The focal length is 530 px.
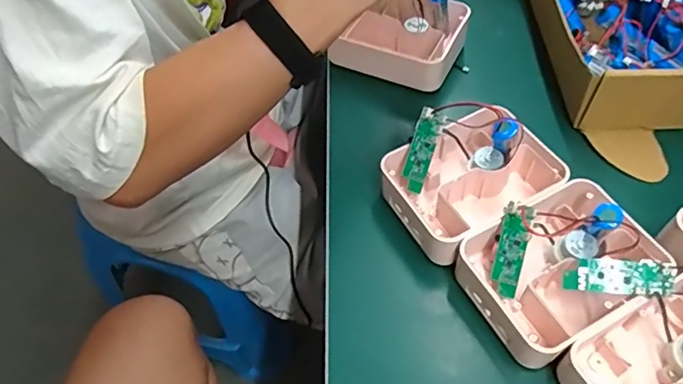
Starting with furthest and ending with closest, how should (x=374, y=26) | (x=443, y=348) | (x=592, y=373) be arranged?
(x=374, y=26), (x=443, y=348), (x=592, y=373)

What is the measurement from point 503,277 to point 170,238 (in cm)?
41.8

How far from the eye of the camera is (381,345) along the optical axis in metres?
0.445

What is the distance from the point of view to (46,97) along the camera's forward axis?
0.340 m

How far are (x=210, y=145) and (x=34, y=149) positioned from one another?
12.1cm

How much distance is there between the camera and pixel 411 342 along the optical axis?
431 millimetres

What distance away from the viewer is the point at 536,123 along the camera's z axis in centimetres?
50.4

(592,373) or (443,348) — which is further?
(443,348)

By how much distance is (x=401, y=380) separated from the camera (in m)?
0.434

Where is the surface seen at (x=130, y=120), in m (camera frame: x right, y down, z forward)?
(-0.147, -0.050, 0.369)

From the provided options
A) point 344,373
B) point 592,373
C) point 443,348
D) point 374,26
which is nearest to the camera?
point 592,373

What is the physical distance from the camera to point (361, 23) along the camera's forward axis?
545mm

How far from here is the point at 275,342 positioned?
0.961 meters

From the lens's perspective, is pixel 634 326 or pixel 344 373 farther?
pixel 344 373

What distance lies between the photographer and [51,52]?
0.346 metres

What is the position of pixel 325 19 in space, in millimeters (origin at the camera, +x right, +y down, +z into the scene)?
(-12, -125, 381)

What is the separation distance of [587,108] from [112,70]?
0.391 metres

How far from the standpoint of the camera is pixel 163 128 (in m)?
0.381

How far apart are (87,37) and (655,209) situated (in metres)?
0.462

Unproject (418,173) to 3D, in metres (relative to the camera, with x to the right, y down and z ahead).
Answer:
(0.065, -0.015, 0.441)

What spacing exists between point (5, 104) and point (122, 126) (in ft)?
0.247

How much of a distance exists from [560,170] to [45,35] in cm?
38.8
